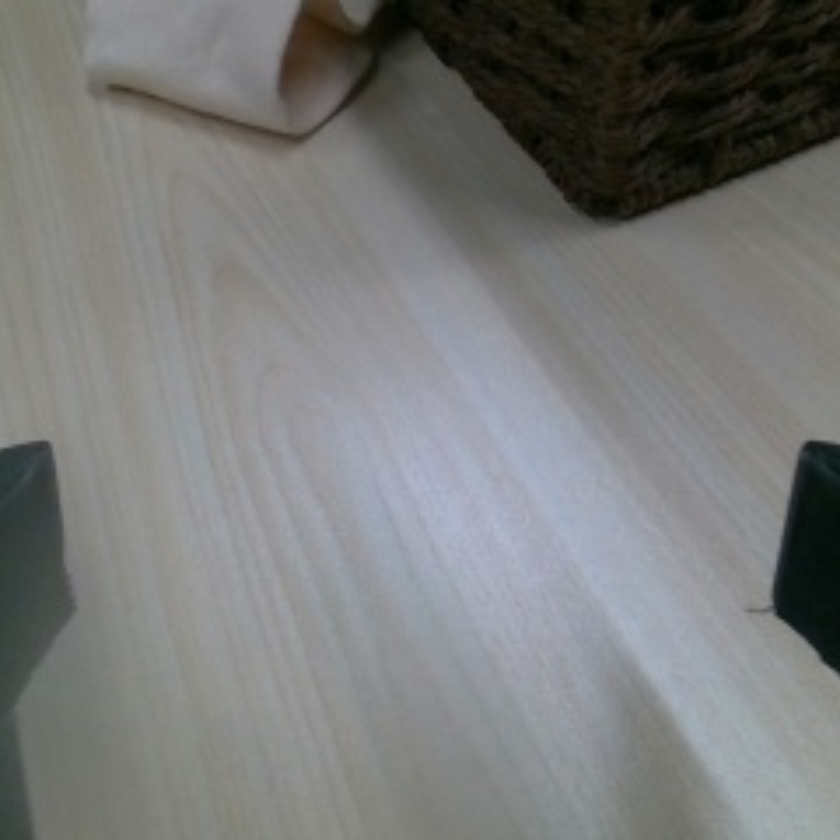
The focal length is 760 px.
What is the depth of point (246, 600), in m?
0.15
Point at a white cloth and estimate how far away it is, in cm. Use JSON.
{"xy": [260, 61], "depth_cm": 21.8}
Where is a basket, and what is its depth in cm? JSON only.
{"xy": [656, 96], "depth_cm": 16.2}
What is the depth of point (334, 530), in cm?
15.4
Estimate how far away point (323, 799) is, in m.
0.13
